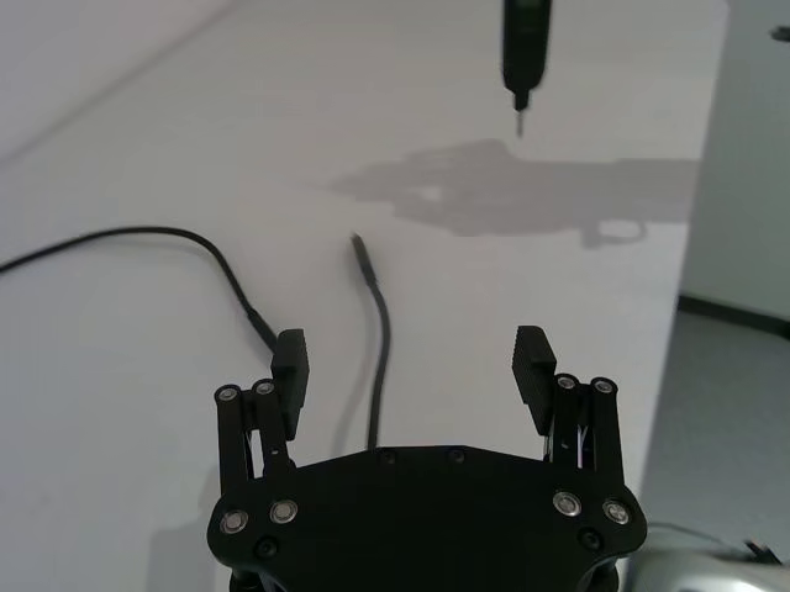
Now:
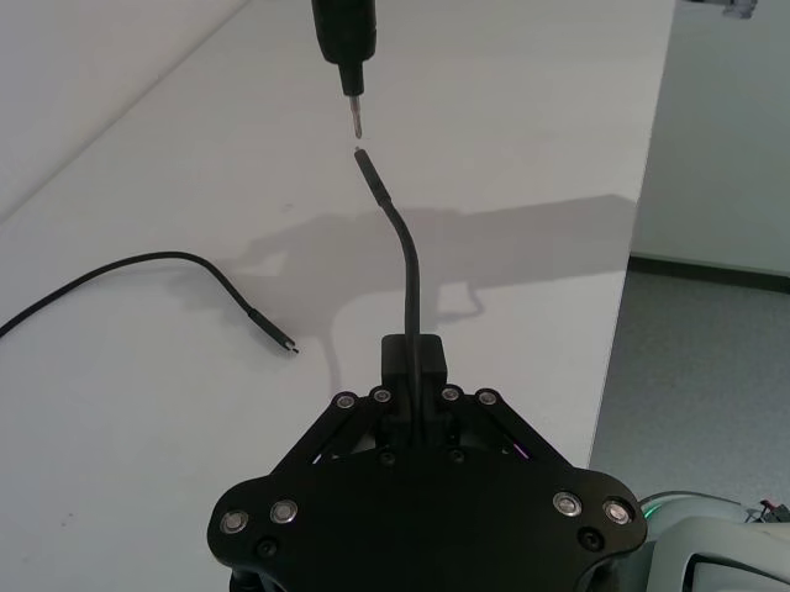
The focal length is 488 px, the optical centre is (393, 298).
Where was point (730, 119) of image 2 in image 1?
[747, 155]
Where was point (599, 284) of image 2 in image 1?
[649, 298]
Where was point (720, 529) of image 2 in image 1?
[709, 567]
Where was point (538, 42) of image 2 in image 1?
[585, 48]
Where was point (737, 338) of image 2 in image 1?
[729, 375]
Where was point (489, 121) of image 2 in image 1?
[533, 120]
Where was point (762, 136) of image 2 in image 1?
[777, 176]
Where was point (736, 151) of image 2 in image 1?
[749, 188]
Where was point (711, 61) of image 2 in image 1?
[736, 95]
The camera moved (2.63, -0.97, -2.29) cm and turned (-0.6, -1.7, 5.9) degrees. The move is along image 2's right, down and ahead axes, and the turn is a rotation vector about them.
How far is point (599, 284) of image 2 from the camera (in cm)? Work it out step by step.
Same point in image 1: (649, 298)
Lens distortion: small
Corrected for the turn = (649, 298) rotated by (0.6, 1.7, -5.9) degrees = (666, 265)
Shift in x = 666 - 599 = 67 px
Pixels from centre = 666 - 393 = 273 px
Depth = (focal length · move right - pixels from centre · move ahead) / shift = (488 · 2.63 - 273 · (-2.29)) / 67 = (1283.44 - (-625.17)) / 67 = 1908.61 / 67 = 28.5 cm
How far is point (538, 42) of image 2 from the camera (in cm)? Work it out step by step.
Same point in image 1: (585, 48)
Lens distortion: small
Corrected for the turn = (585, 48) rotated by (0.6, 1.7, -5.9) degrees = (575, 19)
Shift in x = 575 - 538 = 37 px
Pixels from centre = 575 - 393 = 182 px
Depth = (focal length · move right - pixels from centre · move ahead) / shift = (488 · 2.63 - 182 · (-2.29)) / 37 = (1283.44 - (-416.78)) / 37 = 1700.22 / 37 = 46.0 cm
